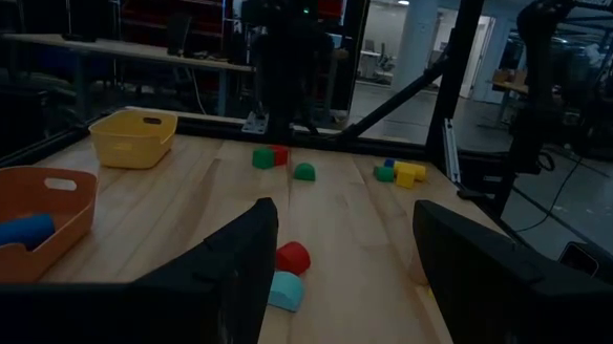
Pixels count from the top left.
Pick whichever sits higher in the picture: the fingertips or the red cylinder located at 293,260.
The fingertips.
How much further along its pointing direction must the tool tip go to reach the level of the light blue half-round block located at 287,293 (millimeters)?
156 millimeters.
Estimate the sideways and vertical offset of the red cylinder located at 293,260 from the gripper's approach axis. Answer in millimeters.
Left: 40 millimeters, down: 169 millimeters.
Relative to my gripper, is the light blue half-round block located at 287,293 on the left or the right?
Left.
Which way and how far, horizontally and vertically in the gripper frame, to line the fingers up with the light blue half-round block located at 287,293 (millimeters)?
Left: 42 millimeters, down: 168 millimeters.
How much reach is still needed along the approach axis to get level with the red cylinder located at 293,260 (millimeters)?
206 millimeters.
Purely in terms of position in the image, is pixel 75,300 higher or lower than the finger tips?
Lower.
